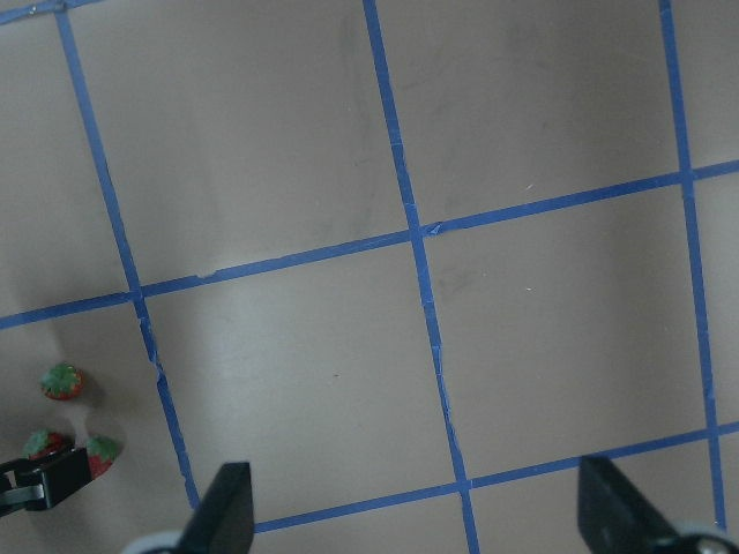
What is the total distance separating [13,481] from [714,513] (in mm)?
611

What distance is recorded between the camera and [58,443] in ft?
1.496

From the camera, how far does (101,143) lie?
42.6 cm

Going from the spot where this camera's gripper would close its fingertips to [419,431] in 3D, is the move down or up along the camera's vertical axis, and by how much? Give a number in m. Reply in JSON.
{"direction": "down", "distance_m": 0.076}

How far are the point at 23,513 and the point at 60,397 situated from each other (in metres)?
0.131

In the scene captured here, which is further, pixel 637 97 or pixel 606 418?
pixel 606 418

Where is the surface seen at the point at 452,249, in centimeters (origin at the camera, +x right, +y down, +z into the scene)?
(6.8, -2.4, 44.8)

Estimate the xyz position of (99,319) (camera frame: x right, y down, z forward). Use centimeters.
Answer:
(-22.7, 3.4, 44.8)

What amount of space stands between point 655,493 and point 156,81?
0.558 metres

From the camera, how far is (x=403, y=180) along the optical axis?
1.436 feet

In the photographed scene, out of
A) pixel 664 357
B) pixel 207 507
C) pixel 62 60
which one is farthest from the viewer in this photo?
pixel 664 357

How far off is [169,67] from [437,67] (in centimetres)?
21.0

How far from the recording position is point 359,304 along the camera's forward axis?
45.3 centimetres

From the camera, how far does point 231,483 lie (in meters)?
0.132

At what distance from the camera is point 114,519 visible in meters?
0.475

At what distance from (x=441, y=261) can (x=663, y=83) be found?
228mm

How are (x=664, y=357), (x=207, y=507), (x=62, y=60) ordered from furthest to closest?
(x=664, y=357) → (x=62, y=60) → (x=207, y=507)

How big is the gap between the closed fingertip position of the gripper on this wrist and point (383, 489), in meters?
0.344

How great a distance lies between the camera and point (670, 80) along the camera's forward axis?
1.414ft

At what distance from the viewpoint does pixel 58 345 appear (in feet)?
1.478

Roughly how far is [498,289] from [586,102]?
0.167 meters

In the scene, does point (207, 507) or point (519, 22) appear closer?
point (207, 507)

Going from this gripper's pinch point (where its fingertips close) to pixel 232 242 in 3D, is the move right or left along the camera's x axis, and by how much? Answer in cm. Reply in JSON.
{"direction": "left", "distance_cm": 12.6}

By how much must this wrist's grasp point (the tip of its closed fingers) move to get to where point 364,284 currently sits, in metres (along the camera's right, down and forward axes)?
(-0.018, -0.053, 0.290)

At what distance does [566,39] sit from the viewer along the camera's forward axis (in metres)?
0.424

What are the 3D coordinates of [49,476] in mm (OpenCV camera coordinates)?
(-218, 134, 361)
